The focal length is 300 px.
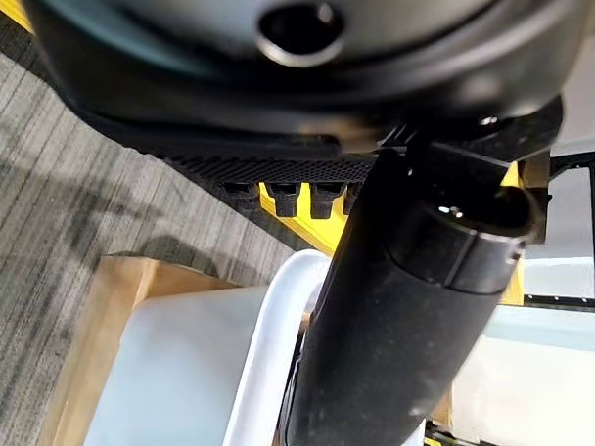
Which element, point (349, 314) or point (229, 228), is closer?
point (349, 314)

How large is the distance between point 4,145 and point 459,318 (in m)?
0.589

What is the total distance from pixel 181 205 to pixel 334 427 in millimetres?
596

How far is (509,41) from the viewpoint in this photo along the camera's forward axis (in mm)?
41

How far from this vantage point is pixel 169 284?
0.439m

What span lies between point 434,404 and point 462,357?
0.017 meters

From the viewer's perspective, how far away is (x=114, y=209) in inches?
20.78

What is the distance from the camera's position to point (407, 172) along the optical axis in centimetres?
6.1

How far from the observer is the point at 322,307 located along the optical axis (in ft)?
0.266

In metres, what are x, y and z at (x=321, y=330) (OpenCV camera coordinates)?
(0.007, 0.029, 0.080)

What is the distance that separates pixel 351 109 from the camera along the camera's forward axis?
2.04 inches

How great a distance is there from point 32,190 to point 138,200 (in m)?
0.142

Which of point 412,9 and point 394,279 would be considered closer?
point 412,9

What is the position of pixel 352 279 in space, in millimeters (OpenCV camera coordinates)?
(13, 13, 70)

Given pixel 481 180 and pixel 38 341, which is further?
pixel 38 341

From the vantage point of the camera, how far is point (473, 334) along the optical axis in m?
0.067

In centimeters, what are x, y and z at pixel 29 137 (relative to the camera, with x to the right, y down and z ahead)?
(-38.5, -12.3, 45.3)

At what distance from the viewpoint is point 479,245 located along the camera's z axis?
56 mm

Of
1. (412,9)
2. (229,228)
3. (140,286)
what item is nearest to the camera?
(412,9)

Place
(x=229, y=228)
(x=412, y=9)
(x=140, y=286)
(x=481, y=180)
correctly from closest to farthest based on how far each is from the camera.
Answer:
(x=412, y=9)
(x=481, y=180)
(x=140, y=286)
(x=229, y=228)

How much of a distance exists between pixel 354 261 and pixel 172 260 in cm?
59.7

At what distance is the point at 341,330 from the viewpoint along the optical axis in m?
0.073

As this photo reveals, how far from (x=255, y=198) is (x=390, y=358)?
0.356ft
